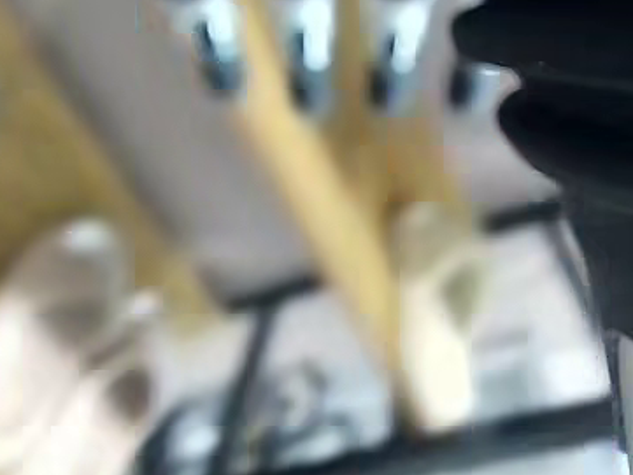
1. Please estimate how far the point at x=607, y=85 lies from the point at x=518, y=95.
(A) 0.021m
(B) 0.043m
A
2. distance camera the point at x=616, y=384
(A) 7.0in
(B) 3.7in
B
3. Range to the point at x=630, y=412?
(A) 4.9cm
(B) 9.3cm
B
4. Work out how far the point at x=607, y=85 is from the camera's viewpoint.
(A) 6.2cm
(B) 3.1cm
A
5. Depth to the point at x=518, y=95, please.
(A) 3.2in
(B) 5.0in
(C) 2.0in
A
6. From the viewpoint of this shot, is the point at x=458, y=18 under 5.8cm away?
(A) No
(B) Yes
A
